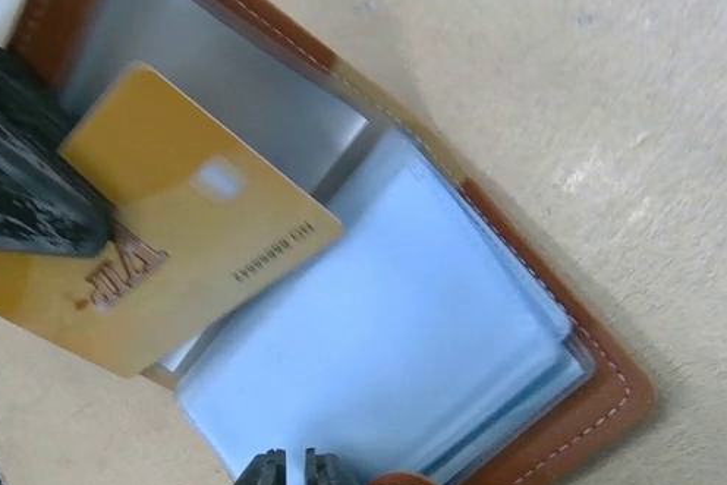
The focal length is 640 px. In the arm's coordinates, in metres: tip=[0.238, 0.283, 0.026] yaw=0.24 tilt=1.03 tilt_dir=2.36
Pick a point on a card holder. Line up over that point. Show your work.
Card holder: pixel (310, 115)
Going straight down, the gripper lands at: (339, 430)
Offset right in the picture ≈ 0.008 m (as if seen from straight overhead; perspective puts the point's pixel left of the landing spot)
Offset up in the picture ≈ 0.072 m
Picture right, in the arm's axes = (cos(yaw), sin(yaw)) = (cos(0.24), sin(0.24)) = (0.971, 0.238)
Picture up, in the arm's axes = (-sin(yaw), cos(yaw)) = (-0.238, 0.971)
Move = offset right * picture right + offset up * picture up = 0.008 * (0.971, 0.238) + 0.072 * (-0.238, 0.971) = (-0.009, 0.072) m
Target = tip + move = (0.238, 0.283) + (-0.009, 0.072) = (0.229, 0.355) m
Distance to move = sqrt((-0.009)^2 + 0.072^2) = 0.073 m
Lined up already (within 0.02 m)? 0.073 >= 0.02, so no
